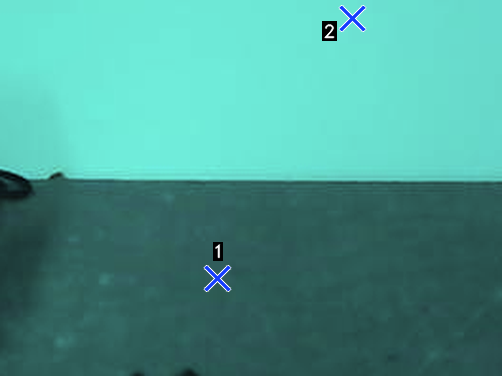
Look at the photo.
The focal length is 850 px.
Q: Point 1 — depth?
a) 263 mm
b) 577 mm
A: b)
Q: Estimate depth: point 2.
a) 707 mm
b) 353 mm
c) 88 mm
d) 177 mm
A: a)
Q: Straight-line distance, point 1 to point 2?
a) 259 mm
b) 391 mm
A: a)
